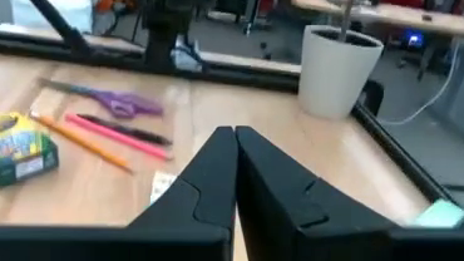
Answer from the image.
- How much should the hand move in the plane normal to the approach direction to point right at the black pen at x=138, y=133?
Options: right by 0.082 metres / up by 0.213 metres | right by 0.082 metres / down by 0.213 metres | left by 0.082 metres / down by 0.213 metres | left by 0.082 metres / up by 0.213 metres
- left by 0.082 metres / down by 0.213 metres
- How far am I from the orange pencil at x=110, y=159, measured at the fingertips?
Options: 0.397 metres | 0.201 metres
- 0.397 metres
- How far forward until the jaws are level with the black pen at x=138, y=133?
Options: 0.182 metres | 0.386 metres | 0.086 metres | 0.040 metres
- 0.386 metres
